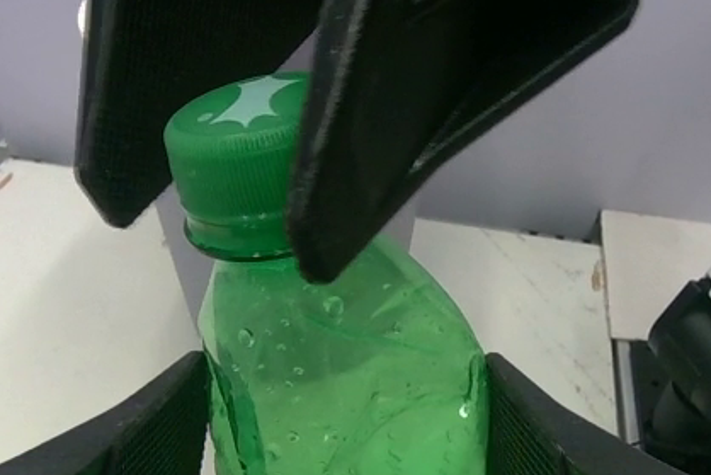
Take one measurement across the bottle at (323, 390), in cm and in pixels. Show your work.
Actual size ≈ 5.7 cm
Opposite edges: (209, 408), (483, 365)
Size in pixels = √((483 − 209)² + (408 − 365)²) = 277 px
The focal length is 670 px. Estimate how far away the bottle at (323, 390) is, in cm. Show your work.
Depth = focal length × actual size ÷ size in pixels = 670 × 5.7 ÷ 277 = 13.8 cm
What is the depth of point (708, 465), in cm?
46.7
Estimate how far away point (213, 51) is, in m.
0.11
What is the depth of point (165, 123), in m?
0.11
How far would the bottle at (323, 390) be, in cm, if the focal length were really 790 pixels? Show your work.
Depth = focal length × actual size ÷ size in pixels = 790 × 5.7 ÷ 277 = 16.3 cm
